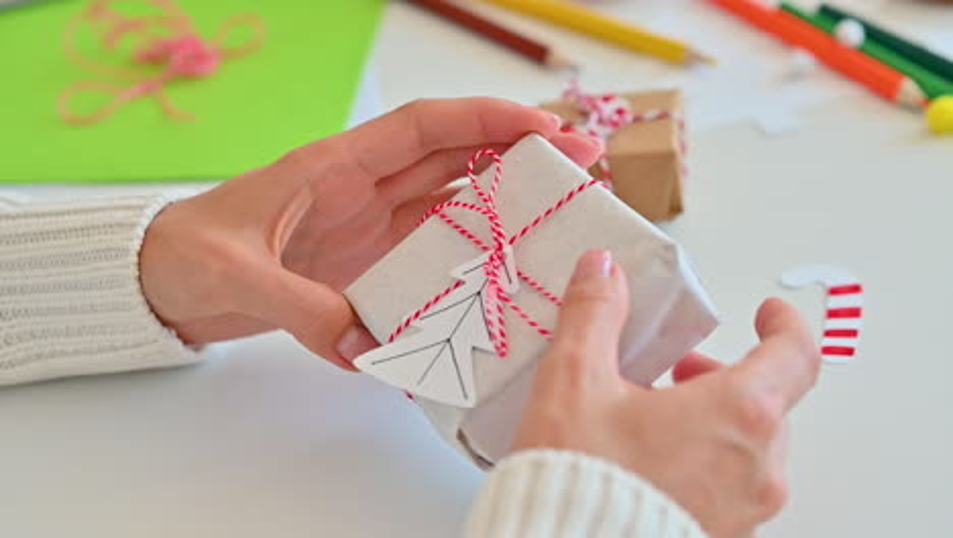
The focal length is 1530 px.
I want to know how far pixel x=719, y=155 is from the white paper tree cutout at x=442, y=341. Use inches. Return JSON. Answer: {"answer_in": 9.3}
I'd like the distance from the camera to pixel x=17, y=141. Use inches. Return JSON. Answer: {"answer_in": 30.9}
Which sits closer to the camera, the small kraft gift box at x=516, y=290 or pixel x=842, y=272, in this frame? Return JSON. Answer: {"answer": "small kraft gift box at x=516, y=290"}
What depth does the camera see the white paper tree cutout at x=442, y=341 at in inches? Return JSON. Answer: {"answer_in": 21.5}
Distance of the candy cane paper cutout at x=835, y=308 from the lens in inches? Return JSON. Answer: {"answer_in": 24.9}
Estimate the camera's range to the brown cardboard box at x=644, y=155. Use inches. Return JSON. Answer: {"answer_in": 26.2}
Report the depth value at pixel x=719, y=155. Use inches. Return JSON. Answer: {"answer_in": 28.7}
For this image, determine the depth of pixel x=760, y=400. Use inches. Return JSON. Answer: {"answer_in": 19.3}
